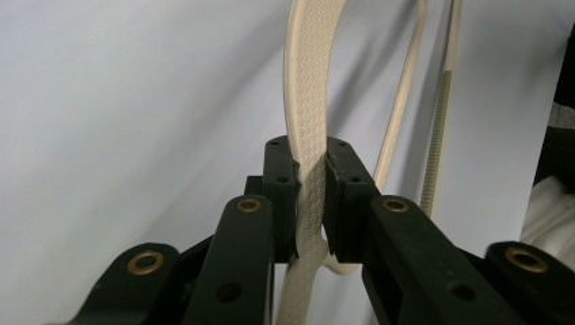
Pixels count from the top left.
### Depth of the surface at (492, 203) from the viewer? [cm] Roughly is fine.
That's 18 cm.

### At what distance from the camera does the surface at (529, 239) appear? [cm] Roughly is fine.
Approximately 24 cm.

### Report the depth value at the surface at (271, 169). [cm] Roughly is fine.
Looks like 9 cm.

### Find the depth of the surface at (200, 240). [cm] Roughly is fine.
About 13 cm.

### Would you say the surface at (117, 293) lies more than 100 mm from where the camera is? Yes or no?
No

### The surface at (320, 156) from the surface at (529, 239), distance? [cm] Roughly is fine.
Just about 25 cm.

